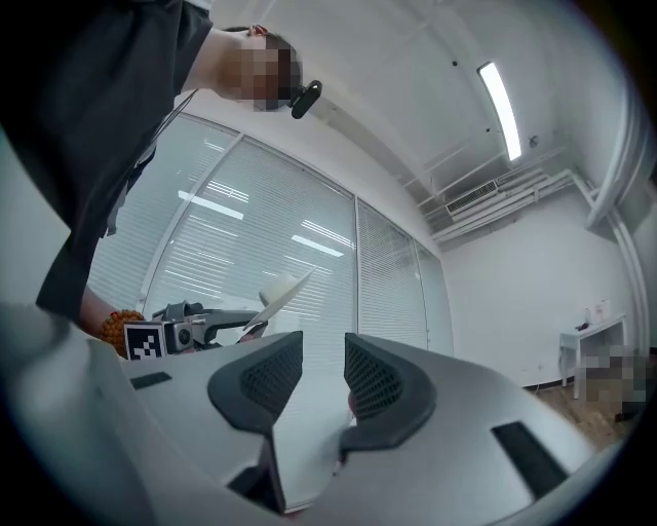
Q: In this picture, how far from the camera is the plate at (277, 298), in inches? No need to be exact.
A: ~8 inches.
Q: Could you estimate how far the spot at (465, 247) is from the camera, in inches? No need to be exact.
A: ~91 inches.
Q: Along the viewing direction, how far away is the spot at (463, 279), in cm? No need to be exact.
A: ~219 centimeters.
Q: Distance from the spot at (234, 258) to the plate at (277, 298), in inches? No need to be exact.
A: ~24 inches.
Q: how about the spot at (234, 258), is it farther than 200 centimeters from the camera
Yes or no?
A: No.
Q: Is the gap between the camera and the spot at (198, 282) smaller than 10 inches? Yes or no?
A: No.
